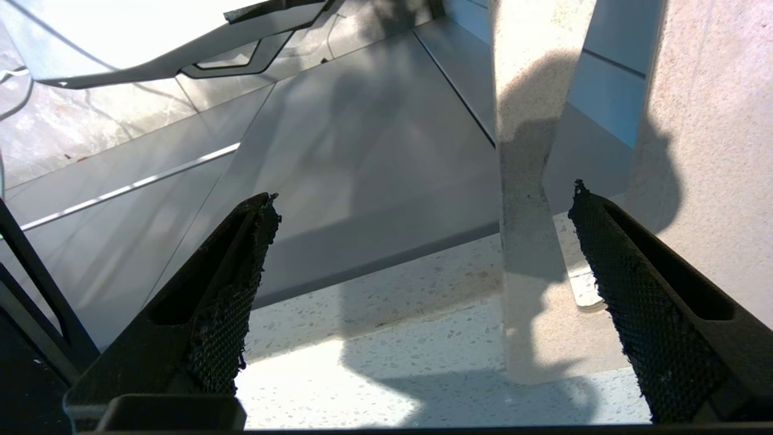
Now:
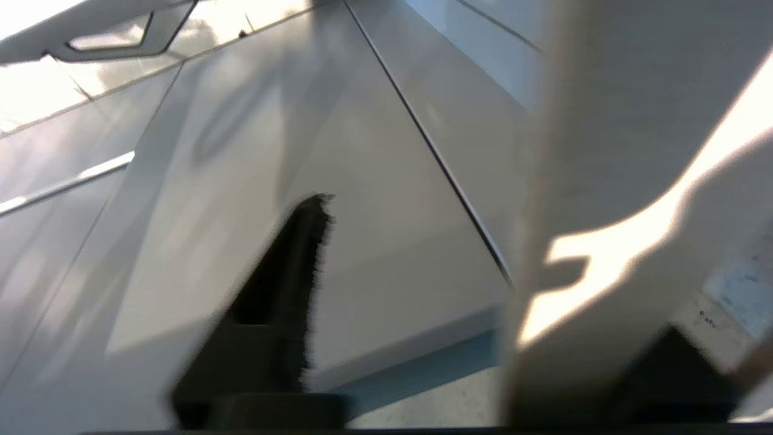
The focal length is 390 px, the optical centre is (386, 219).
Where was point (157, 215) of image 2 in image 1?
[262, 178]
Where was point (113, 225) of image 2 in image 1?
[228, 186]
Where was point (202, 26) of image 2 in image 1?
[292, 54]
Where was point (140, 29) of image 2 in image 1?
[245, 56]
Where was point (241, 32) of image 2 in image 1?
[323, 59]
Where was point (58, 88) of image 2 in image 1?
[176, 104]
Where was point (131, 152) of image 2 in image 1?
[238, 143]
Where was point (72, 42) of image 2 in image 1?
[199, 64]
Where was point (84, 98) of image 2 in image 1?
[194, 112]
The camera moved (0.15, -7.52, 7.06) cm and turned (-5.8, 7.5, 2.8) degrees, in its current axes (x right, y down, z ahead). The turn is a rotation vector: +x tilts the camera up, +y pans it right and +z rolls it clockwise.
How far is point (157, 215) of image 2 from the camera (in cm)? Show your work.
In image 1: (262, 178)
Lens distortion: small
With the camera's turn undone = (262, 178) rotated by (5.8, -7.5, -2.8) degrees = (197, 142)
Shift in y = 142 - 215 = -73 px
Pixels from centre = 142 - 219 = -77 px
Depth = (focal length × move down - pixels from centre × move ahead) / shift = (390 × (-7.52) - (-77) × 7.06) / (-73) = (-2932.8 - (-543.62)) / (-73) = -2389.18 / (-73) = 32.7 cm
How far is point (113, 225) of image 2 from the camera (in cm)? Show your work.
In image 1: (228, 186)
Lens distortion: small
With the camera's turn undone = (228, 186) rotated by (5.8, -7.5, -2.8) degrees = (160, 152)
Shift in y = 152 - 225 = -73 px
Pixels from centre = 152 - 219 = -67 px
Depth = (focal length × move down - pixels from centre × move ahead) / shift = (390 × (-7.52) - (-67) × 7.06) / (-73) = (-2932.8 - (-473.02)) / (-73) = -2459.78 / (-73) = 33.7 cm
